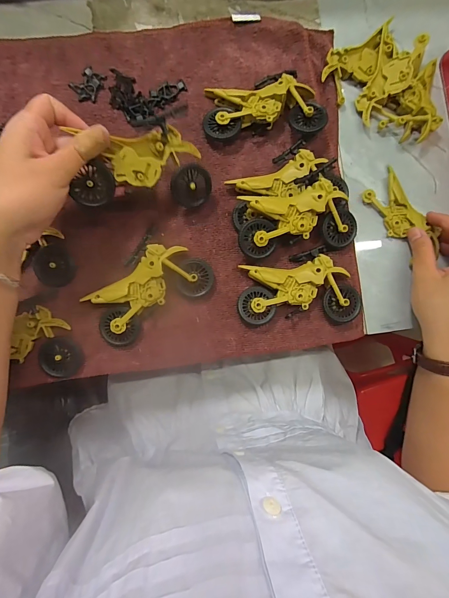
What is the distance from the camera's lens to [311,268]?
0.973 feet

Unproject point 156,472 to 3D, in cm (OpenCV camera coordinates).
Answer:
(-5.2, 13.2, 23.4)

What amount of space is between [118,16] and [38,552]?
18.25 inches

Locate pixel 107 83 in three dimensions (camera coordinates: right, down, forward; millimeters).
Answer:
(-117, -214, 306)

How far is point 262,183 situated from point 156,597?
305 millimetres

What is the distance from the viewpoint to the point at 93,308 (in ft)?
0.976

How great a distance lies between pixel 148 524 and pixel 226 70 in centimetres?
39.4

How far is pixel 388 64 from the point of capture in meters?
0.316

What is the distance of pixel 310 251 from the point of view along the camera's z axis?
0.306 meters

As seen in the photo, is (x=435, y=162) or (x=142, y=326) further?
(x=435, y=162)

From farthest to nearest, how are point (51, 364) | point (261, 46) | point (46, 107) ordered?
point (261, 46) > point (51, 364) > point (46, 107)

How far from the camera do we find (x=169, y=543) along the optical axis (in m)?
0.173

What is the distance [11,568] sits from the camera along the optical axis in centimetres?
16.0

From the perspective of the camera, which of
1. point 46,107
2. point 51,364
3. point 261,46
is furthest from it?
point 261,46

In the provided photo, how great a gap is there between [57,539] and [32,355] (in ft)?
0.499

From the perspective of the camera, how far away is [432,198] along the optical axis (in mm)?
329

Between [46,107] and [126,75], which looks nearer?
[46,107]

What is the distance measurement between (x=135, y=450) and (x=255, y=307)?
225 mm

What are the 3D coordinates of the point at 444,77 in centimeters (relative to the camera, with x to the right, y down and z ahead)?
(23.7, -23.8, 33.1)

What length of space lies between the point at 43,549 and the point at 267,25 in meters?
0.478

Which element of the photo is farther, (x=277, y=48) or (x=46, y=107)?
(x=277, y=48)

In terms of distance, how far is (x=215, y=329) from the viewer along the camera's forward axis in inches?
12.05

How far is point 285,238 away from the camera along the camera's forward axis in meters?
0.309
